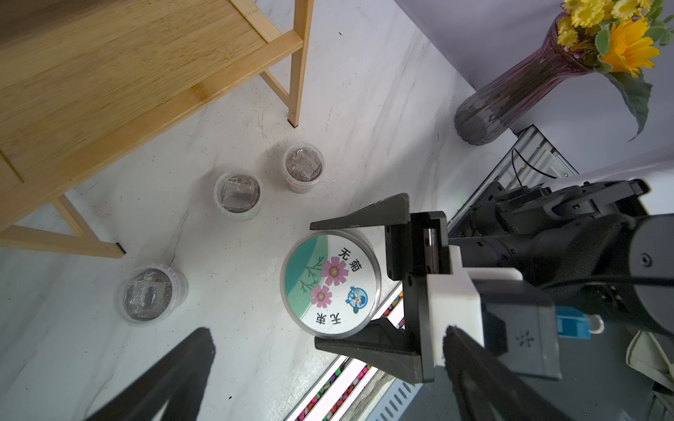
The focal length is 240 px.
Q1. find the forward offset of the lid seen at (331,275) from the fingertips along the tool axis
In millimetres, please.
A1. approximately 86 millimetres

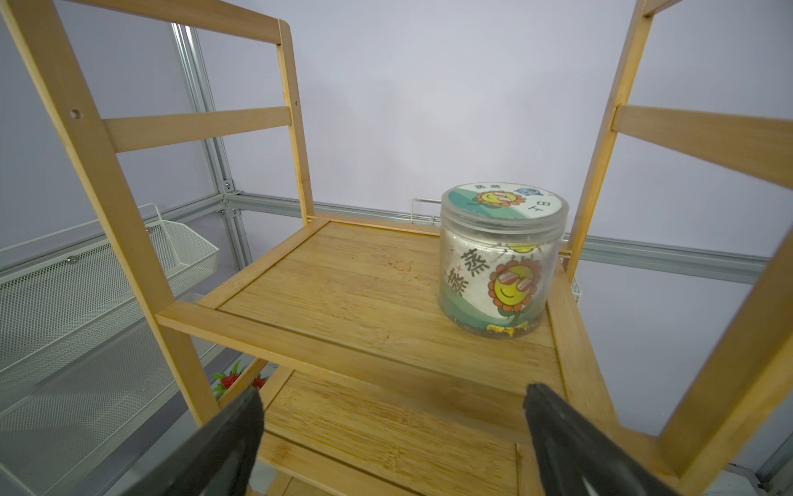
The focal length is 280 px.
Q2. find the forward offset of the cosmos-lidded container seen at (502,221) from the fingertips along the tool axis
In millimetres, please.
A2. approximately 89 millimetres

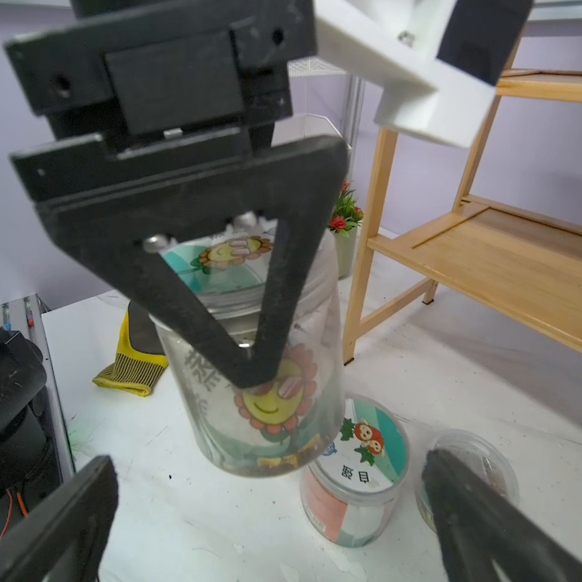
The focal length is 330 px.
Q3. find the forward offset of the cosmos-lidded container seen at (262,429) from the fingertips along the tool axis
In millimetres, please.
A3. approximately 31 millimetres

